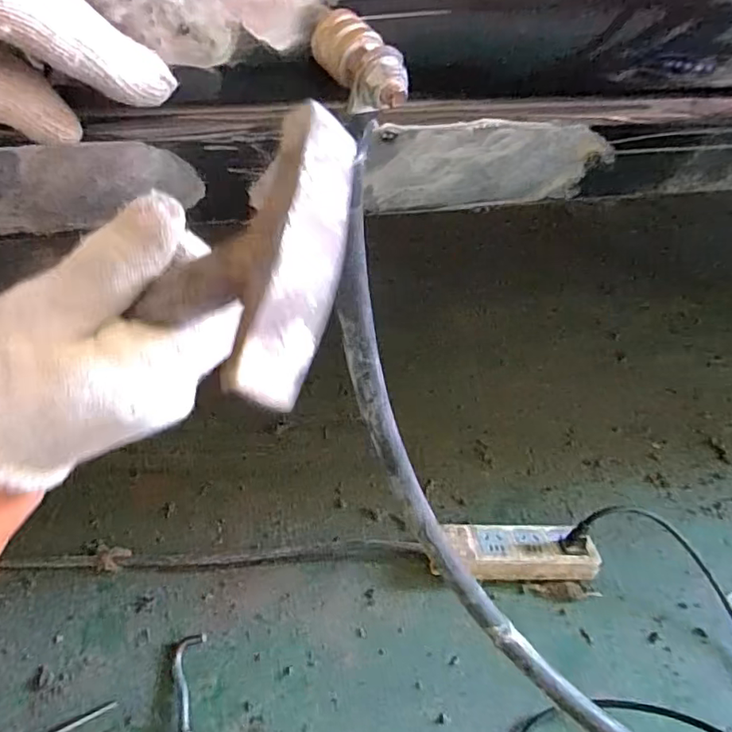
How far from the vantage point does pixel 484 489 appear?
28.77 inches

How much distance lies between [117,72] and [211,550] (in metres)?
0.526

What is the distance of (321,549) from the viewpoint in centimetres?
63.1

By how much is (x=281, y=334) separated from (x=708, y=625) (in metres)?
0.684

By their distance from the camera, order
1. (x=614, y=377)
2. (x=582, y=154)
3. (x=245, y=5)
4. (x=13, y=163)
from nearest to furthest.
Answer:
(x=245, y=5)
(x=13, y=163)
(x=582, y=154)
(x=614, y=377)

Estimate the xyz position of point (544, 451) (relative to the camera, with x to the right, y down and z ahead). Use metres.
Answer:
(0.238, 0.114, 0.794)

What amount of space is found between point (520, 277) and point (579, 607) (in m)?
0.656

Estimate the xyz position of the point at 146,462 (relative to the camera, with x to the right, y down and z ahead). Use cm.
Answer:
(-28.7, 12.3, 69.6)

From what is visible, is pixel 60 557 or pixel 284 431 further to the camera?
pixel 284 431

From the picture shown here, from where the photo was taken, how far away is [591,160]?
32.9 centimetres

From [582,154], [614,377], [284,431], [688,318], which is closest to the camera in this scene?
[582,154]

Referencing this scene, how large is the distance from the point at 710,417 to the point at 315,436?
0.584 meters

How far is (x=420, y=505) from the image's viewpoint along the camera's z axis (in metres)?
0.389

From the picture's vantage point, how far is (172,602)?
0.573 m

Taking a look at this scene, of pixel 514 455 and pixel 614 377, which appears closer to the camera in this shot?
pixel 514 455

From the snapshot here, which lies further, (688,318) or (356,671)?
(688,318)

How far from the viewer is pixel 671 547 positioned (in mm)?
703

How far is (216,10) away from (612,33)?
19.2cm

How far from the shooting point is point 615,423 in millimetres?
843

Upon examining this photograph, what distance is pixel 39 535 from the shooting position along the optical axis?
59.9cm

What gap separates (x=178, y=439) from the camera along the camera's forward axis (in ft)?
2.386

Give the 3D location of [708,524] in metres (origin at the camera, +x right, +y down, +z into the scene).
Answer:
(0.413, 0.192, 0.732)

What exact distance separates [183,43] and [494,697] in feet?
1.939
